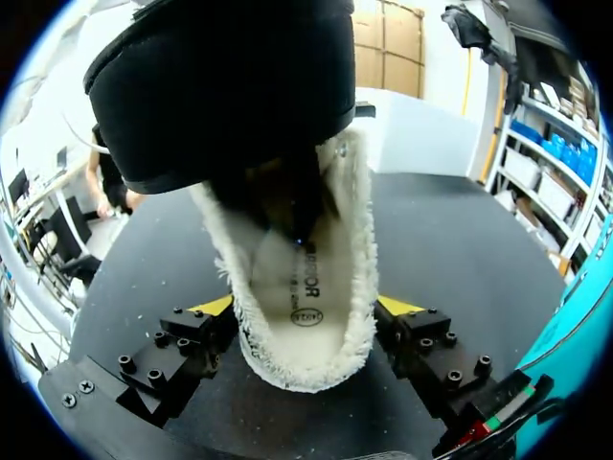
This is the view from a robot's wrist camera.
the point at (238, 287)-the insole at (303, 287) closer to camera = point at (238, 287)
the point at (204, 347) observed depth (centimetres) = 6.2
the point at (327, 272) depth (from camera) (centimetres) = 12.2
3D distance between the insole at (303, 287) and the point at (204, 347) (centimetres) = 6.7
